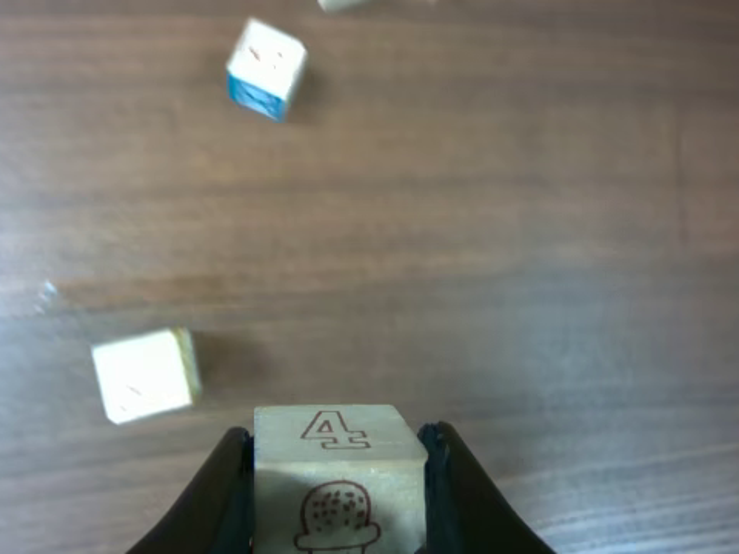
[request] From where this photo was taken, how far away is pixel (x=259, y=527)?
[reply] 3 in.
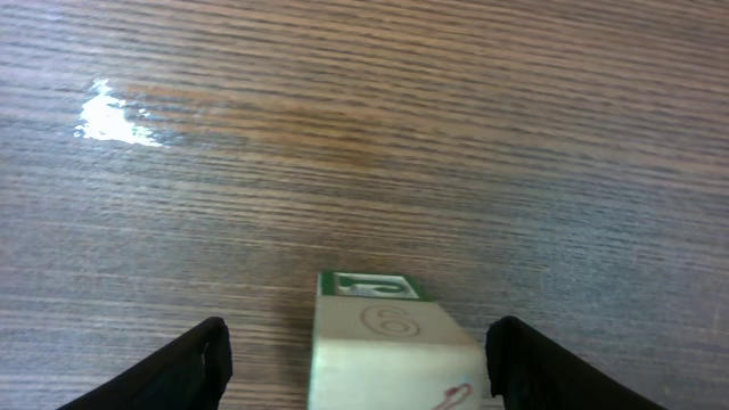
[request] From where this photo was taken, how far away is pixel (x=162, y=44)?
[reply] 4 in.
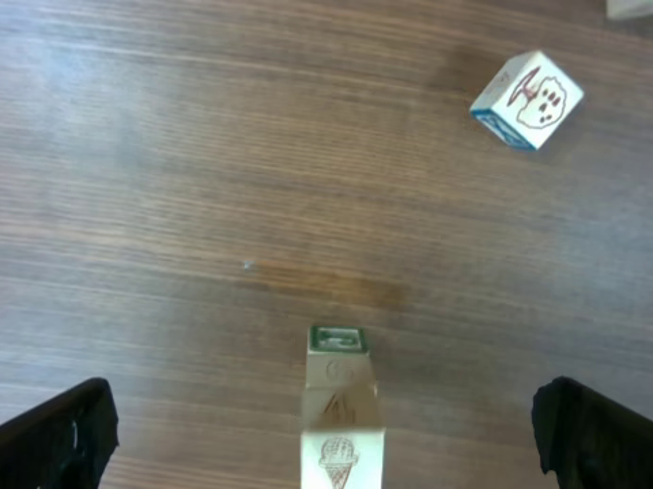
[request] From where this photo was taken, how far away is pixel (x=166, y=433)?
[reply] 10 in.
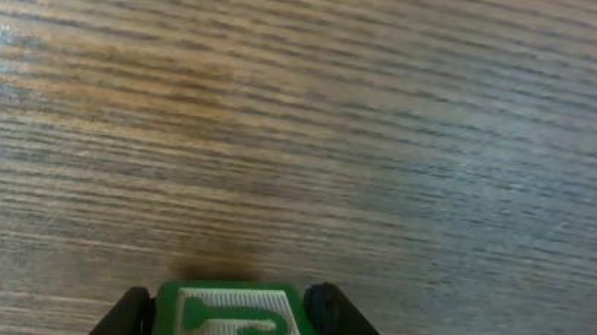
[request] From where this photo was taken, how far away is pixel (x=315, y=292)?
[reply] 4 in.
